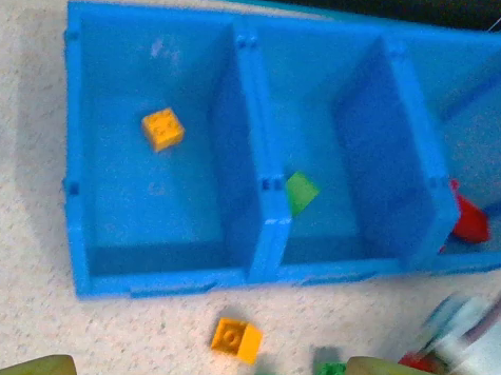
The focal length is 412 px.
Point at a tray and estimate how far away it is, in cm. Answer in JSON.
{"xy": [151, 276], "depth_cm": 33.3}
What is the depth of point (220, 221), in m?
0.417
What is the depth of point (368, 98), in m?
0.423
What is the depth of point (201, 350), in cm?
37.6
